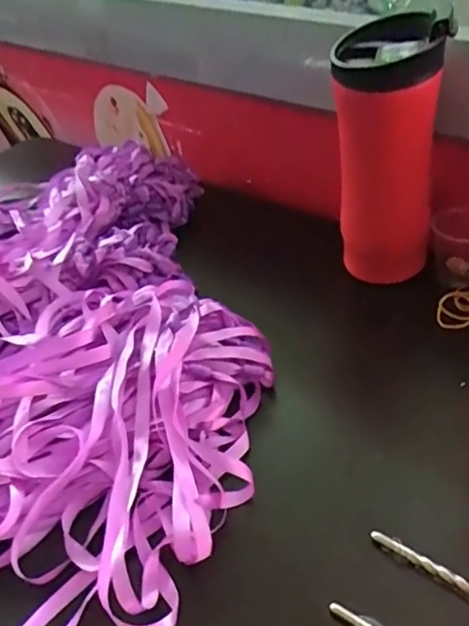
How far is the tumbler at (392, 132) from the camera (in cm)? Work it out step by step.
Endpoints: (396, 13), (361, 281)
Real size: about 20.8 cm
Size in pixels = sqrt((396 - 361)^2 + (281 - 13)^2) = 270 px
Focal length: about 590 px
Depth = focal length * real size / size in pixels = 590 * 20.8 / 270 = 45.5 cm
